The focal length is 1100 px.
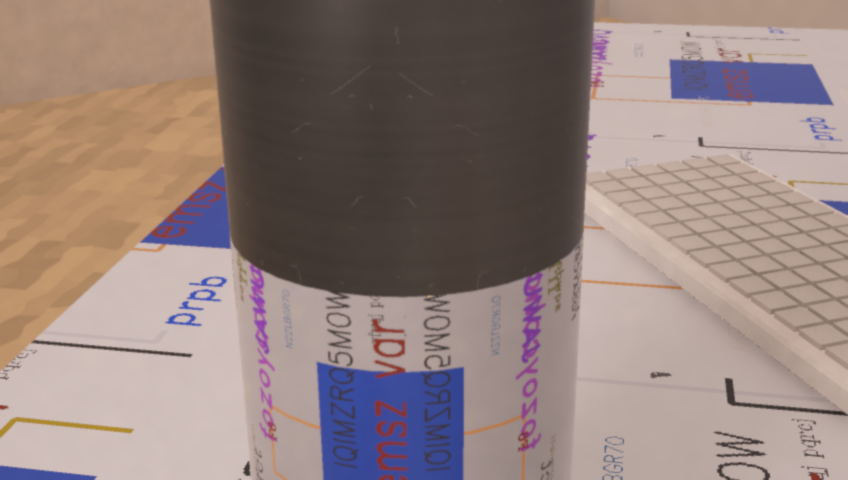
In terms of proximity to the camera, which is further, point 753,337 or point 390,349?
point 753,337

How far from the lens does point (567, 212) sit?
250 millimetres

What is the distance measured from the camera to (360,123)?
0.727 feet

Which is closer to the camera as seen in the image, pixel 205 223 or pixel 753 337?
pixel 753 337

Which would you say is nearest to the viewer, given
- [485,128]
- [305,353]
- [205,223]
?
[485,128]

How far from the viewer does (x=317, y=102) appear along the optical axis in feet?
0.73

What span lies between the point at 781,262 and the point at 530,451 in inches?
14.12

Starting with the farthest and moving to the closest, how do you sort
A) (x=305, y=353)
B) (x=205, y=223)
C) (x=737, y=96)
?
(x=737, y=96) → (x=205, y=223) → (x=305, y=353)

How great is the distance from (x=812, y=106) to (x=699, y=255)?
1.232ft

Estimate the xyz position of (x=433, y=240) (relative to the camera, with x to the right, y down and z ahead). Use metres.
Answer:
(0.002, 0.000, 0.232)

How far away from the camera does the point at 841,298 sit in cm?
54.5

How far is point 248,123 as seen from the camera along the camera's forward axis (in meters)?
0.24

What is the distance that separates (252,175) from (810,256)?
42.5 centimetres

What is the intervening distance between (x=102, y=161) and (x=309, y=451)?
264.2cm

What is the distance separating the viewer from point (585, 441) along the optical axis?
0.46m

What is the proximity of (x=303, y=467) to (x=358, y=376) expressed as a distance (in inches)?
1.29

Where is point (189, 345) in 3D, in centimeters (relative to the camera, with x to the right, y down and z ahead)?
(-11.5, 5.2, 54.0)

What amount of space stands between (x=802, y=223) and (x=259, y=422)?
0.45 meters

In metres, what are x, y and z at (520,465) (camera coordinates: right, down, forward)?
(0.023, 0.054, 0.264)

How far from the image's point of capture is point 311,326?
245 millimetres

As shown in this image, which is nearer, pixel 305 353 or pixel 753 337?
pixel 305 353

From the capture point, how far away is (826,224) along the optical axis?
631 millimetres

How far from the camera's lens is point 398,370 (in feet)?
0.80
